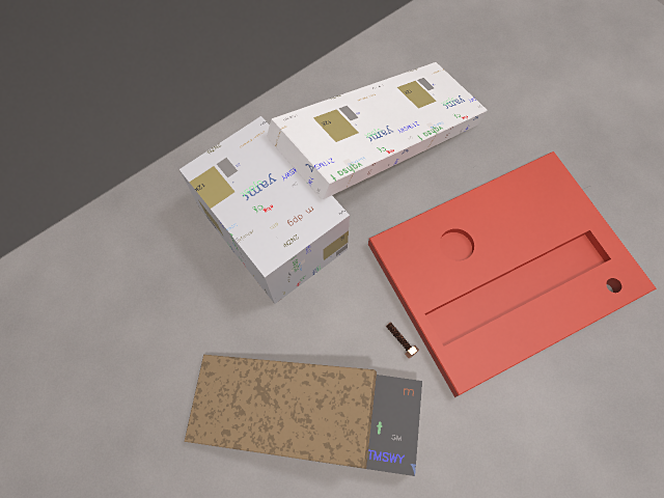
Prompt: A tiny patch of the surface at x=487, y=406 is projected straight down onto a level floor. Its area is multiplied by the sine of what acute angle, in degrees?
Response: 90 deg.

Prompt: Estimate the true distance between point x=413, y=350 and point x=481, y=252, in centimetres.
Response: 6.4 centimeters.

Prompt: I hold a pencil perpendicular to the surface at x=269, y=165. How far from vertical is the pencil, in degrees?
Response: 0 deg.

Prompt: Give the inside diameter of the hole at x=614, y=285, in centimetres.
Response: 0.8 centimeters.

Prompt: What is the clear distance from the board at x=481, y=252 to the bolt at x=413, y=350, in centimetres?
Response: 0.5 centimeters.

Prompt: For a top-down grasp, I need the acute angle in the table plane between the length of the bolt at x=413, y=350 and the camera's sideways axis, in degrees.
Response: 51 deg.

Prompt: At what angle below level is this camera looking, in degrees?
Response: 69 deg.

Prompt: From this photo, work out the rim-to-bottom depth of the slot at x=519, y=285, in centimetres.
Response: 0.6 centimeters.

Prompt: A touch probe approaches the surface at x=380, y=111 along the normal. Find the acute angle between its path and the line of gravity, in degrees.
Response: 22 deg.

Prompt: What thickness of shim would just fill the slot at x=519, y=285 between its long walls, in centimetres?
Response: 1.9 centimeters.

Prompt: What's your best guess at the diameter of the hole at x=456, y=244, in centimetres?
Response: 1.8 centimeters.

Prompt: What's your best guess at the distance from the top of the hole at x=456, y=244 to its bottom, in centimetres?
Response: 0.5 centimeters.

